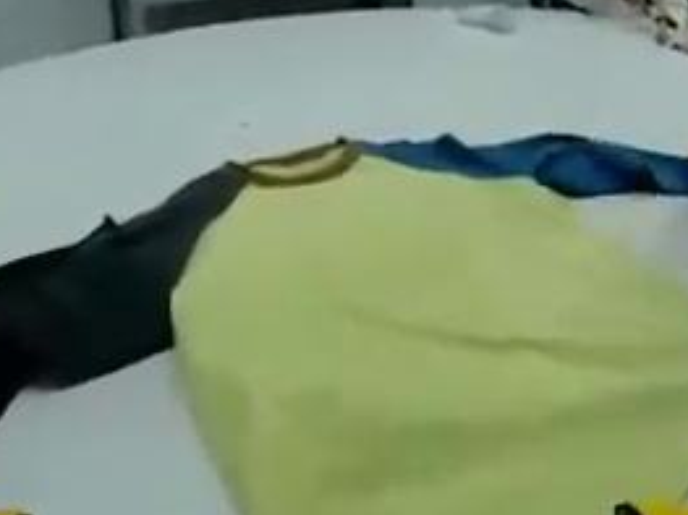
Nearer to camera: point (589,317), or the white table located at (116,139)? Of point (589,317) and the white table located at (116,139), the camera is closer to point (589,317).
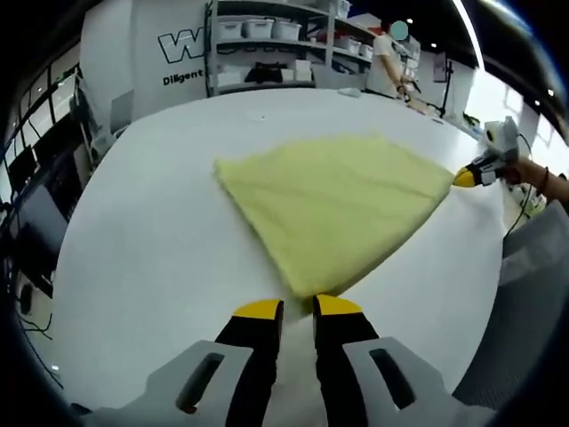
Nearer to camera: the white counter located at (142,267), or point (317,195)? Of the white counter located at (142,267) and point (317,195), the camera is closer to the white counter located at (142,267).
